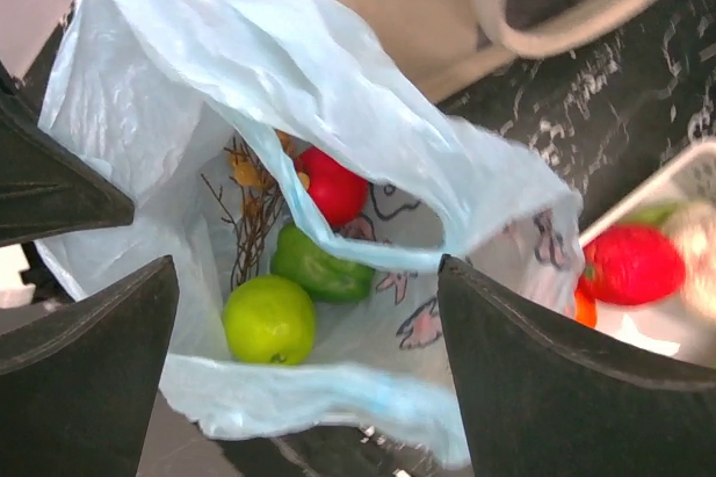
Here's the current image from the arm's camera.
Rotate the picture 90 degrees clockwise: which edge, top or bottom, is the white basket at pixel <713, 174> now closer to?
Bottom
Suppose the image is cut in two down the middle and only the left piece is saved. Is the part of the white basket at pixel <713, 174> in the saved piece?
No
